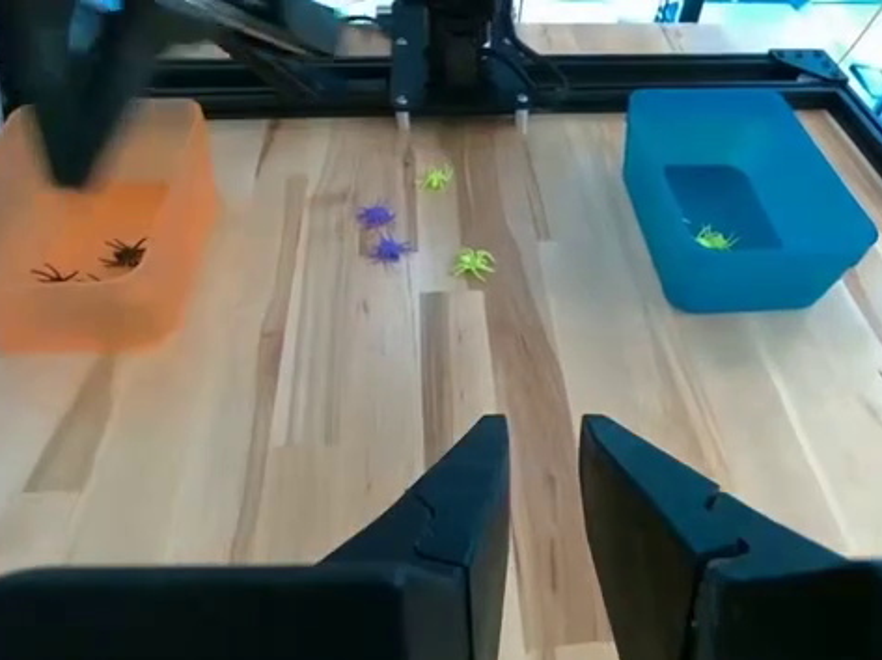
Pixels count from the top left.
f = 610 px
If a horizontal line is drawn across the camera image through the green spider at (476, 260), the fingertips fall below it.
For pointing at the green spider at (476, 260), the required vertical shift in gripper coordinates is down.
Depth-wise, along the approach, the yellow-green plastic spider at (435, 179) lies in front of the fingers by 41.8 cm.
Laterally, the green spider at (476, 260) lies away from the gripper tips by 2.6 cm to the left.
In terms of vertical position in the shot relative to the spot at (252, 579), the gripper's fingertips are further up.
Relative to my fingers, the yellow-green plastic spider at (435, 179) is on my left.
